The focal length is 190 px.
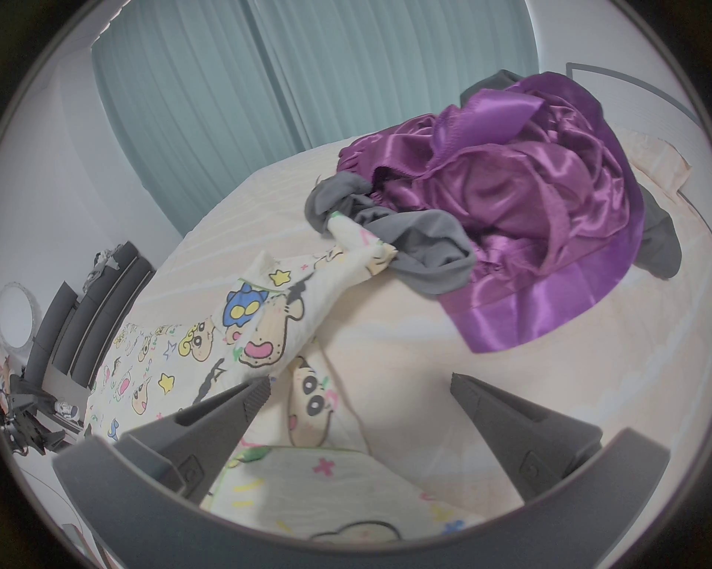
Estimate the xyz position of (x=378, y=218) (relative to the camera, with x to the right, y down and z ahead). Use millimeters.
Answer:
(18, -51, 143)

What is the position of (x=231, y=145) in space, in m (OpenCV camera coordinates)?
(-0.902, -1.014, 1.048)

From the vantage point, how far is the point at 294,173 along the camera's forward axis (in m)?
0.510

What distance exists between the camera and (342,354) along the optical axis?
0.370 feet

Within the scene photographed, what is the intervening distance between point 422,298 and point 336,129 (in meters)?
1.349

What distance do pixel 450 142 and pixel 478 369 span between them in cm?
13.3

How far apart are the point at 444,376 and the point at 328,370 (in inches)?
2.48

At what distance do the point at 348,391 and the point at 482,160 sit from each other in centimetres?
14.8

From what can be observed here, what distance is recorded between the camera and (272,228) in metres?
0.271

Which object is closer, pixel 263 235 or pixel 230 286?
pixel 230 286

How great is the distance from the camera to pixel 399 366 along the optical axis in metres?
0.101

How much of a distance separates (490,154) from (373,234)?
0.285 ft

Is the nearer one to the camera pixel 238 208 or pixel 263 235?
pixel 263 235

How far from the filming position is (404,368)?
0.100m

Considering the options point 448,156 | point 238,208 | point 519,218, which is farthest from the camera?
point 238,208

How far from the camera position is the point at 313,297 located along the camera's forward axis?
11.1cm

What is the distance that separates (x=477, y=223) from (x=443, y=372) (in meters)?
0.089

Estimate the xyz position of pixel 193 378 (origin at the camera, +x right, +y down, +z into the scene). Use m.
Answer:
(-0.130, 0.075, 0.115)

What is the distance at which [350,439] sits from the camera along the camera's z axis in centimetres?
7.2

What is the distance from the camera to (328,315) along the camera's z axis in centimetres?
13.5

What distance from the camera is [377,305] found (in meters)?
0.132

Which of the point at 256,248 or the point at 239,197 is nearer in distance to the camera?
the point at 256,248

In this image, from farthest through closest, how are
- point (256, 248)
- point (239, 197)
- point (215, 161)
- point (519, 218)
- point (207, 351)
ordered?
point (215, 161) > point (239, 197) > point (256, 248) > point (207, 351) > point (519, 218)
